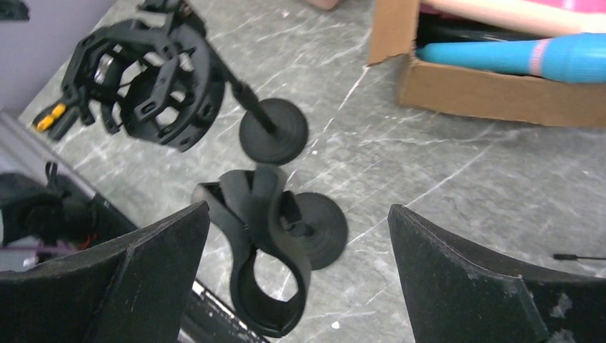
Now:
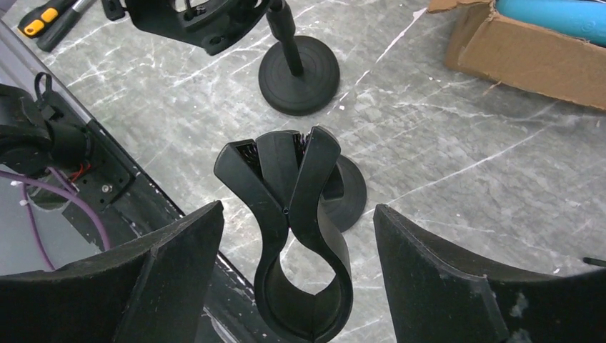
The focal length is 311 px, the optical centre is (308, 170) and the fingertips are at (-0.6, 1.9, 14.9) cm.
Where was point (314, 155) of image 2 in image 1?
[261, 182]
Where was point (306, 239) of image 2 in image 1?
[263, 246]
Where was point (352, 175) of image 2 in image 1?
[331, 210]
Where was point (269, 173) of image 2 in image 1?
[230, 200]
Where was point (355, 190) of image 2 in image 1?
[335, 223]
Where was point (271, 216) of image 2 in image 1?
[235, 233]
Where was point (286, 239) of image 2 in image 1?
[252, 252]
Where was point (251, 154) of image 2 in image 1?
[218, 190]
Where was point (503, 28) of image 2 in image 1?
[425, 70]
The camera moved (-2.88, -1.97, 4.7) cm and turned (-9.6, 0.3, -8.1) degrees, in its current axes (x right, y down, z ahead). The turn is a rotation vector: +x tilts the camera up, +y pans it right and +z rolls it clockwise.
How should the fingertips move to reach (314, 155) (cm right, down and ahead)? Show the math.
Same point in image 1: (261, 182)
Lens distortion: small
With the camera's turn undone = (261, 182) rotated by (9.6, -0.3, 8.1) degrees = (261, 123)
Shift in x = 261 - 314 = -53 px
Pixels from centre = 261 - 308 = -47 px
Depth = (focal length · move right - pixels from centre · move ahead) / shift = (311 · (-2.88) - (-47) · 4.7) / (-53) = (-895.68 - (-220.9)) / (-53) = -674.78 / (-53) = 12.7 cm
Right of the camera = (x - centre x) · depth / focal length = (314 - 308) · 12.7 / 311 = 0.2 cm
Down from the camera = (y - centre y) · depth / focal length = (155 - 170) · 12.7 / 311 = -0.6 cm
Offset = (right, down, depth) - fingertips = (0.2, -0.6, 12.7) - (-0.6, 1.9, 14.9) = (0.8, -2.5, -2.2) cm
If I closed now, would that point be between the fingertips? no
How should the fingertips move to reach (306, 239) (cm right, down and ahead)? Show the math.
Same point in image 1: (263, 246)
Lens distortion: small
With the camera's turn undone = (263, 246) rotated by (9.6, -0.3, 8.1) degrees = (256, 186)
Shift in y = 186 - 239 = -53 px
Pixels from centre = 186 - 170 = 16 px
Depth = (focal length · move down - pixels from centre · move ahead) / shift = (311 · (-1.97) - 16 · 4.7) / (-53) = (-612.67 - 75.2) / (-53) = -687.87 / (-53) = 13.0 cm
Right of the camera = (x - centre x) · depth / focal length = (306 - 308) · 13.0 / 311 = -0.1 cm
Down from the camera = (y - centre y) · depth / focal length = (239 - 170) · 13.0 / 311 = 2.9 cm
Offset = (right, down, depth) - fingertips = (-0.1, 2.9, 13.0) - (-0.6, 1.9, 14.9) = (0.5, 1.0, -1.9) cm
If I closed now, would that point be between the fingertips? yes
